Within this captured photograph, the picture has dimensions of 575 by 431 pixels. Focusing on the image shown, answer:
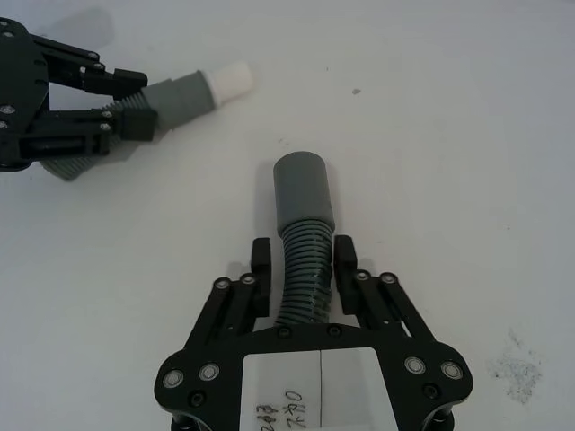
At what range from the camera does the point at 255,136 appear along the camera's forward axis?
0.225 meters

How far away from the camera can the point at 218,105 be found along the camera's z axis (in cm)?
22.4

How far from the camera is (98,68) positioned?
7.81 inches

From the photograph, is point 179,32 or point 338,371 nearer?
point 338,371

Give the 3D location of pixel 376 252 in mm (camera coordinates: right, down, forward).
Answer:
(47, 19, 185)

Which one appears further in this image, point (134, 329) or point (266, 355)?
point (134, 329)

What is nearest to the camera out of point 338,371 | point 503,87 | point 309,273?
point 338,371

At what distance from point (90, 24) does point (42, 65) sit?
13.4 centimetres

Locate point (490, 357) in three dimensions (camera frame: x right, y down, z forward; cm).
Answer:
(9.4, 6.5, 16.1)

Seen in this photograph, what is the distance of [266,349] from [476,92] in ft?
0.680

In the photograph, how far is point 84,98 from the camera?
0.237m

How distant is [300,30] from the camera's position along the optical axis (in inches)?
10.13

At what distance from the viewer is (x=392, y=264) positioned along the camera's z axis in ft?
0.595

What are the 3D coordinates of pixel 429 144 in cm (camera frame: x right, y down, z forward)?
(8.6, -4.3, 21.3)

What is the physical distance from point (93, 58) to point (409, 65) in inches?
7.65

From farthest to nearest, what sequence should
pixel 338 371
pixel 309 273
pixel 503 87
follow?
pixel 503 87 > pixel 309 273 > pixel 338 371

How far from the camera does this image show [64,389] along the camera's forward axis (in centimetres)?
17.2

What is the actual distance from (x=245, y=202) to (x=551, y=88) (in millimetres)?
204

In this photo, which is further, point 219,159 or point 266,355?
point 219,159

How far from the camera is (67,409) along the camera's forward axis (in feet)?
0.549

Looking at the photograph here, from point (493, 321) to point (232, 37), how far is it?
0.812 feet

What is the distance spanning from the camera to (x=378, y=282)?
0.153 metres

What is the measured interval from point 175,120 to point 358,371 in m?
0.174
